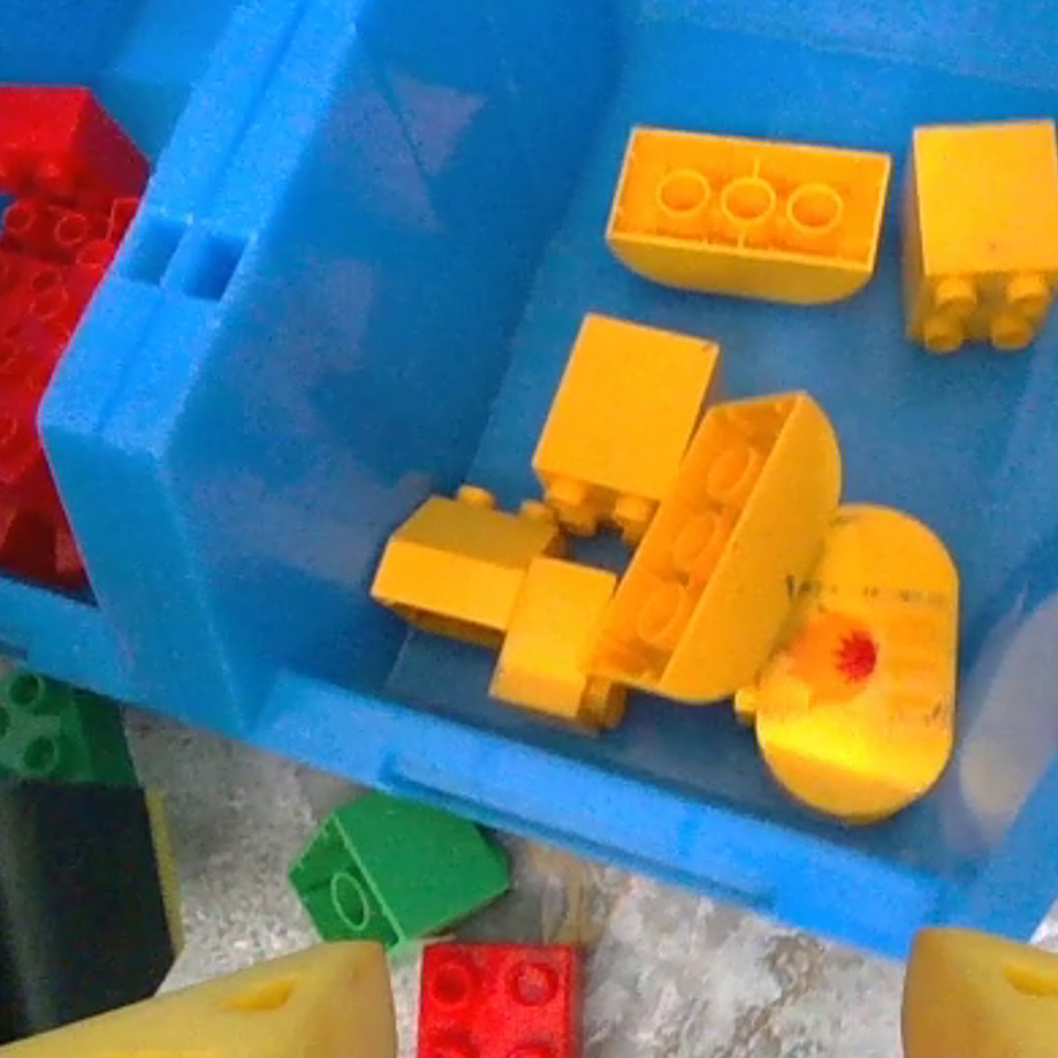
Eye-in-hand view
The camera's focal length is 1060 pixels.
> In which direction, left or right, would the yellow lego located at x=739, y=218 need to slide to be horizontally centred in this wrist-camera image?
left
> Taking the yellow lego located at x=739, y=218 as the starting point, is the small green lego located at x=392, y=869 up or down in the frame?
down
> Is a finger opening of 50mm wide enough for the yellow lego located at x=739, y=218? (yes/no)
yes
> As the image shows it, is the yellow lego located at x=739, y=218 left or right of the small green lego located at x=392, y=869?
right
